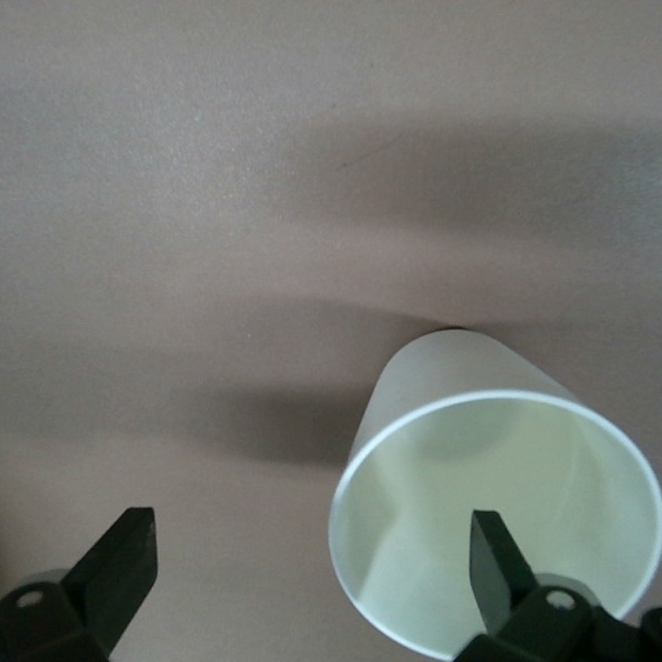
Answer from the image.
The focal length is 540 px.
How far away from the fingertips is the cup at pixel (451, 400), in cm?
=> 7.7
